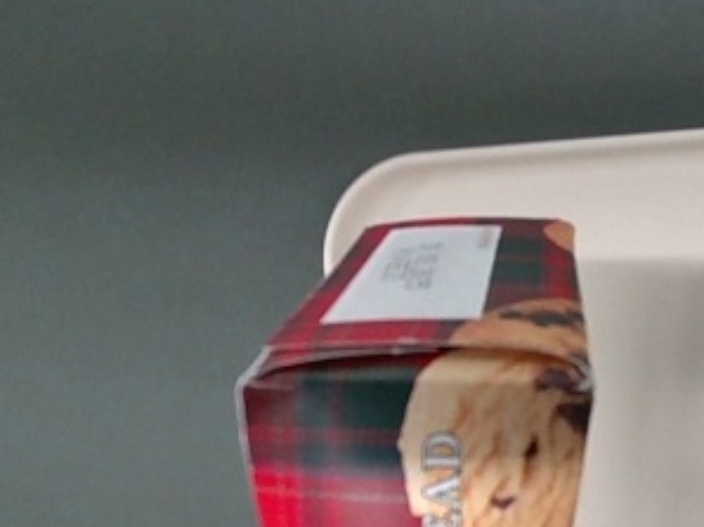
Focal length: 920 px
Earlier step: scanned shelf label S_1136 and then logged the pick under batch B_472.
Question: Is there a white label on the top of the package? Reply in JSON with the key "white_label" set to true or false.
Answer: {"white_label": true}

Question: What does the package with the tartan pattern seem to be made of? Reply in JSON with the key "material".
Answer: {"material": "cardboard"}

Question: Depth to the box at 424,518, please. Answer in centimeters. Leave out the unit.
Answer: 9.4

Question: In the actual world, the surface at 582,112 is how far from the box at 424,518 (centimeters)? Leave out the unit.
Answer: 23.4

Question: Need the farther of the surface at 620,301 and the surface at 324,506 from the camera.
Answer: surface at 620,301

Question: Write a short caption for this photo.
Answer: Tartan cookie box on a pale tray

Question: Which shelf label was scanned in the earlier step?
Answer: S_1136

